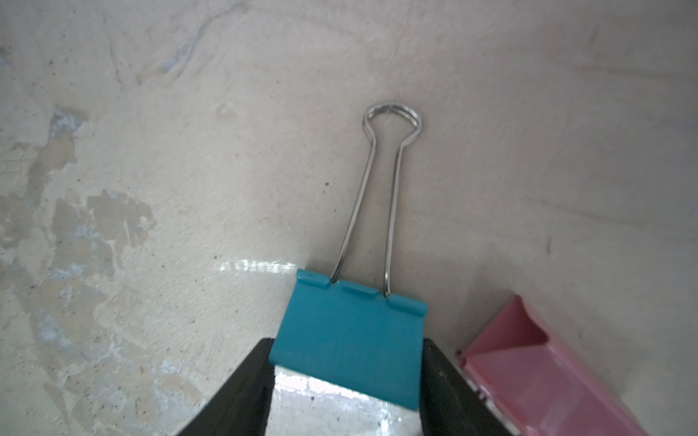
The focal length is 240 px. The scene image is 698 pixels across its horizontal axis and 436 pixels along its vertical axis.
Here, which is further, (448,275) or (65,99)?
(65,99)

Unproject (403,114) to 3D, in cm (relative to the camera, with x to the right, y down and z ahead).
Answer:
(2.2, -3.6, 9.2)

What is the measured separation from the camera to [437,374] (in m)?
0.076

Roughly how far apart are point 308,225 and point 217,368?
0.078m

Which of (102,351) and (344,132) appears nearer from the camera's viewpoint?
(344,132)

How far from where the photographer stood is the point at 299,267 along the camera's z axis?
0.104 m

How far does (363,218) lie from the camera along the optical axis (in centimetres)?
9.7

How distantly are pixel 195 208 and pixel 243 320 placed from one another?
5.2cm

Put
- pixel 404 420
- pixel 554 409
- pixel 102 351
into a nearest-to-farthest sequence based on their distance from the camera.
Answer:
pixel 554 409 < pixel 404 420 < pixel 102 351

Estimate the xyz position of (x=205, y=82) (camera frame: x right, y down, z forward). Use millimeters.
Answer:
(-59, -53, 104)

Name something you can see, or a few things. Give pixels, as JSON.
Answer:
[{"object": "teal binder clip", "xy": [351, 331]}, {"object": "pink clip", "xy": [529, 369]}]

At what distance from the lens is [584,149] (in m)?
0.083

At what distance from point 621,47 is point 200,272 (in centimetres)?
17.6

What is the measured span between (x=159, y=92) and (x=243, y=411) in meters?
0.121

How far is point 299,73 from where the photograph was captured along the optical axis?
97mm

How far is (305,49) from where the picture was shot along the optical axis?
96 mm

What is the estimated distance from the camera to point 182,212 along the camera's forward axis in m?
0.111

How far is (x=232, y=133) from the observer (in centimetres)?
10.4
